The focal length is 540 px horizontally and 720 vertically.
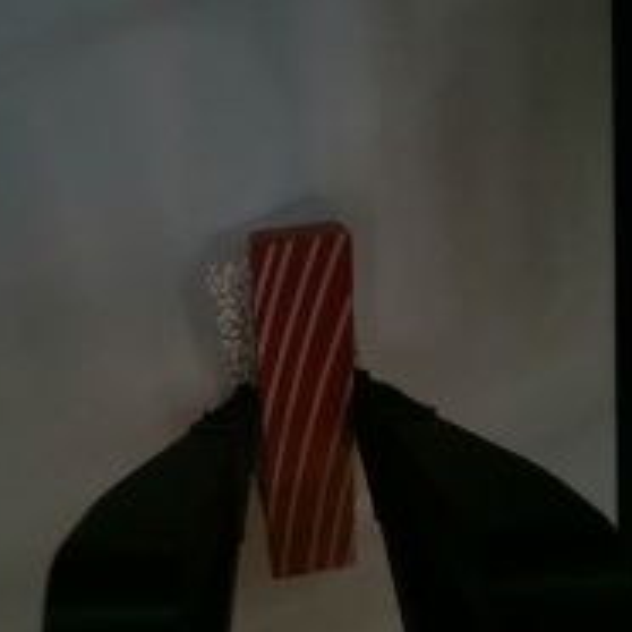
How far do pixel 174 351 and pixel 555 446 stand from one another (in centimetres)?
13.6

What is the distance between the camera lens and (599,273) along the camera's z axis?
0.180 metres

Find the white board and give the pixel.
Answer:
(76, 120)

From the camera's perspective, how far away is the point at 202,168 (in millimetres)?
140

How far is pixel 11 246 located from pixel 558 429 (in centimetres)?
18.1

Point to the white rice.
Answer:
(219,310)

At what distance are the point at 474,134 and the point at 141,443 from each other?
0.119 metres

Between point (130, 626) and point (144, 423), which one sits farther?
point (144, 423)

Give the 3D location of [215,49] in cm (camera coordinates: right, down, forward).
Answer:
(-2.5, -5.1, 13.3)

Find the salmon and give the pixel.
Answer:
(304, 392)

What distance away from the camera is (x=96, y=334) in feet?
0.473

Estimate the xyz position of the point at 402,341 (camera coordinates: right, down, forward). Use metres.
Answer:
(0.027, 0.006, 0.169)

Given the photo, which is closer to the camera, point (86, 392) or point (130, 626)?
point (130, 626)

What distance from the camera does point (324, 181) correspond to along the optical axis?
14.9cm

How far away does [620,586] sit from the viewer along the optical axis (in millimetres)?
73

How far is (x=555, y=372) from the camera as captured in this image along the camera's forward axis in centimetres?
18.7

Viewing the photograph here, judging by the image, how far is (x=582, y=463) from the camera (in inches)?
7.93

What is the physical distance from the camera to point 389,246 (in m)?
0.159

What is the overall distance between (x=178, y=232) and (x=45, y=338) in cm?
4.3
